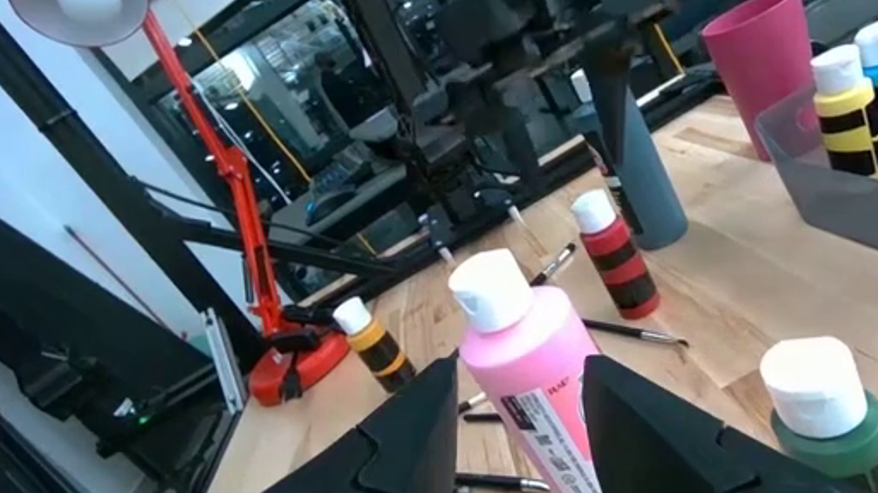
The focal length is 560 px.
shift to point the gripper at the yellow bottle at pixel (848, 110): right by 24.7 cm and up by 3.3 cm
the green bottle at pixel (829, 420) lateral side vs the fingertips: right
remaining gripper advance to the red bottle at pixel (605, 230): 28.5 cm
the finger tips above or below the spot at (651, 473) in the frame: above
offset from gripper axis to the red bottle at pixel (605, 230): right by 8.1 cm and down by 4.8 cm
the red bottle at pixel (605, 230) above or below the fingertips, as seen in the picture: above
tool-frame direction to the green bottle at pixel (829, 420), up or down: down
